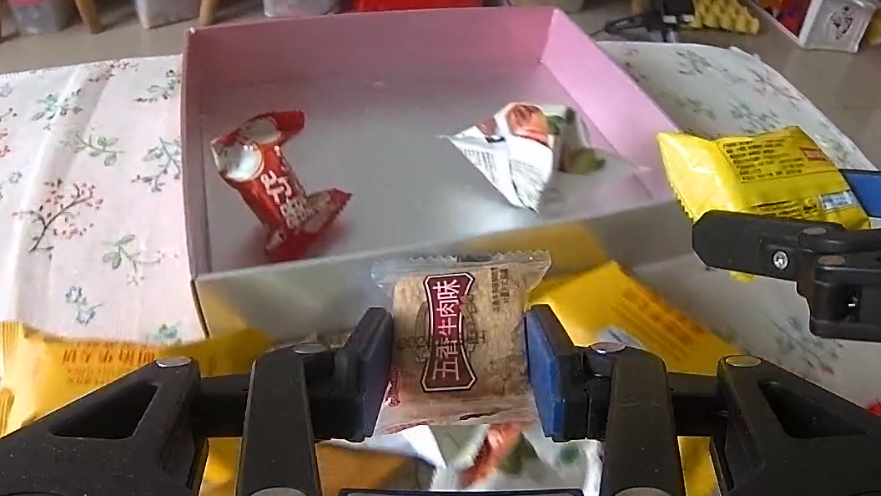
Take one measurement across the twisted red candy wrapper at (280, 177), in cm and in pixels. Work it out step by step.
Actual span ≈ 6.6 cm
Edge pixels: (247, 120), (319, 244)
Span in the image = √((319 − 247)² + (244 − 120)²) = 143 px
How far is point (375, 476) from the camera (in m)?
0.187
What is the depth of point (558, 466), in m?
0.172
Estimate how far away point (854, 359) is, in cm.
27.2
